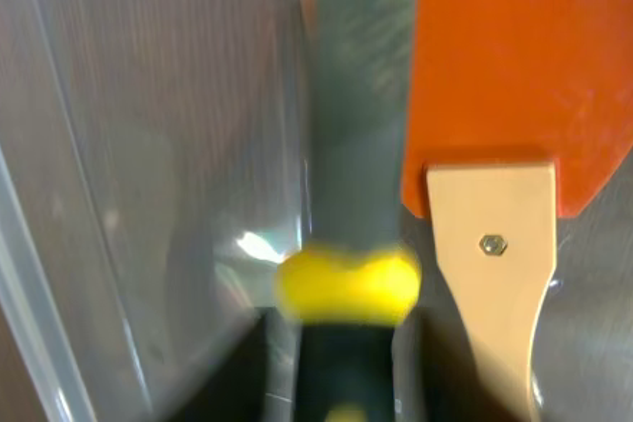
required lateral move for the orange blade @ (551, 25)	right
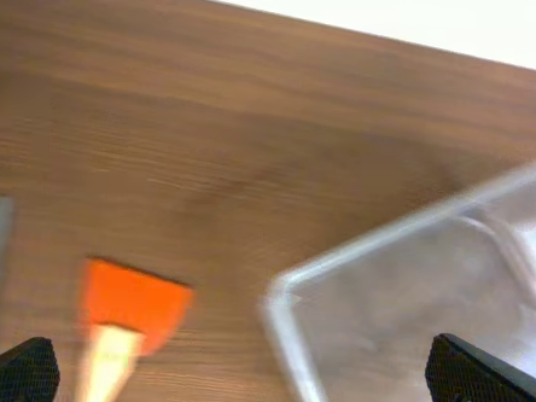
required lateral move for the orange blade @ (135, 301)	left
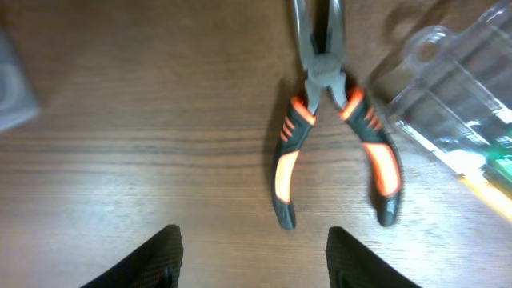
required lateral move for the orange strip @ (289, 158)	right
